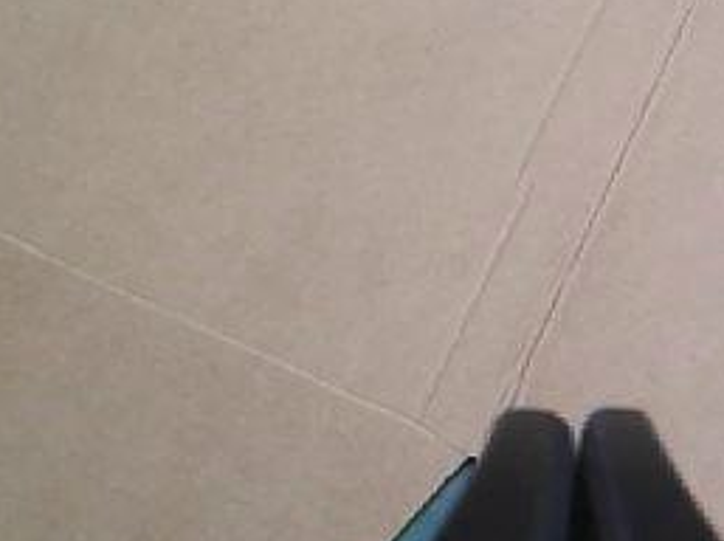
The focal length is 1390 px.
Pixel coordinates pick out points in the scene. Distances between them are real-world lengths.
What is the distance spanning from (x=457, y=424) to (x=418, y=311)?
0.091 ft

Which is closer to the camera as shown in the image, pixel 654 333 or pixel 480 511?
pixel 480 511

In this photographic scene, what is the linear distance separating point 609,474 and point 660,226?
23.5 centimetres

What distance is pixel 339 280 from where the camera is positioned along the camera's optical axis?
33.0 centimetres

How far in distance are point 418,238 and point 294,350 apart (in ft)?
0.127

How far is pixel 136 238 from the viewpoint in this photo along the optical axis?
33.5 centimetres

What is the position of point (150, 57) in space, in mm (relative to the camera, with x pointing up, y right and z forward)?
(53, -52, 350)

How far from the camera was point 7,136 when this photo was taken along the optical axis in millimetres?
345

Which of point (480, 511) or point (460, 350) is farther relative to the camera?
point (460, 350)

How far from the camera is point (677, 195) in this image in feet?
1.097

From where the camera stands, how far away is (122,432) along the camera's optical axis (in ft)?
1.053

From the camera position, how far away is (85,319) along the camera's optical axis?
329mm

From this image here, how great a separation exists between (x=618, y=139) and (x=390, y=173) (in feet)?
0.187

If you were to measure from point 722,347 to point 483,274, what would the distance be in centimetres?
5.9

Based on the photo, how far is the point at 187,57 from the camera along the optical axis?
350 millimetres

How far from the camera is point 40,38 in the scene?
0.353m

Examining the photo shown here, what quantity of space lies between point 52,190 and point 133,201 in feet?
0.062

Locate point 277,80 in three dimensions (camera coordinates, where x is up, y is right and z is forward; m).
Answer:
(0.047, -0.021, 0.347)

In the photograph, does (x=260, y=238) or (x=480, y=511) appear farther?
(x=260, y=238)

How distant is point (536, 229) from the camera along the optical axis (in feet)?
1.089

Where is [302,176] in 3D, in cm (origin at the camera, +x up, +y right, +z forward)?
(2.3, -1.4, 33.8)
